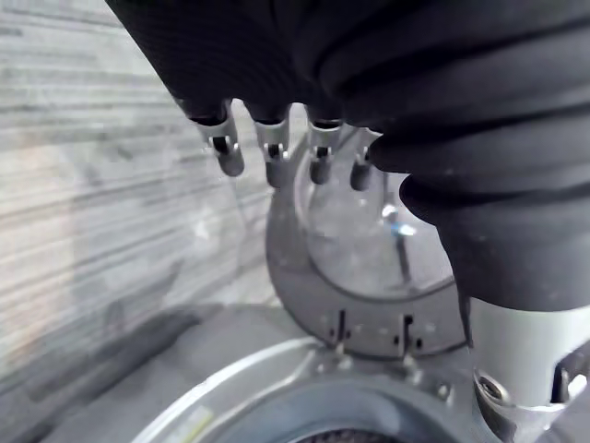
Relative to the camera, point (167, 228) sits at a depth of 0.584 m.
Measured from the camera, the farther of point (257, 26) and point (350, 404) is point (350, 404).
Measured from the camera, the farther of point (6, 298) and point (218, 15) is point (6, 298).
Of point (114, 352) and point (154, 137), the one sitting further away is point (154, 137).
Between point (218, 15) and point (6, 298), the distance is 0.533 m.
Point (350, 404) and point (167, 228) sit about 0.479 m from each other.
